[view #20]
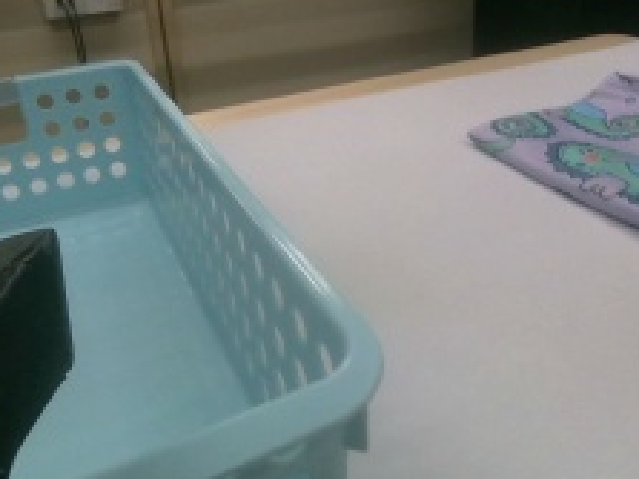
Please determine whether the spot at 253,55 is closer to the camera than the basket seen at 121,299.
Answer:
no
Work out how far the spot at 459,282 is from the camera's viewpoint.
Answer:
11.3 inches
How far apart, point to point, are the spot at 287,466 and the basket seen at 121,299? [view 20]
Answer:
7.0 inches
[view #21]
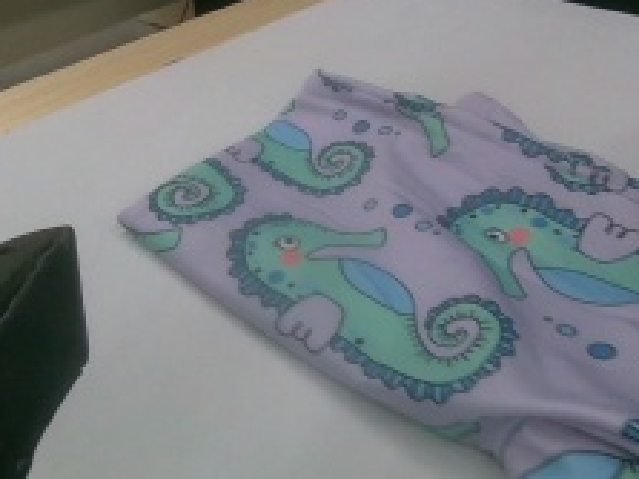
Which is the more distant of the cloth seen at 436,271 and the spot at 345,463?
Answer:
the cloth seen at 436,271
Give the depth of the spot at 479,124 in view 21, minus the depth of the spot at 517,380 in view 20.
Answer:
2.2 inches
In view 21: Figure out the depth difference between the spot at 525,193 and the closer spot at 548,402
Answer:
3.7 inches
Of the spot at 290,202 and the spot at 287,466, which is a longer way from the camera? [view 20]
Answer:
the spot at 290,202
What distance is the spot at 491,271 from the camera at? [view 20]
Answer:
11.6 inches
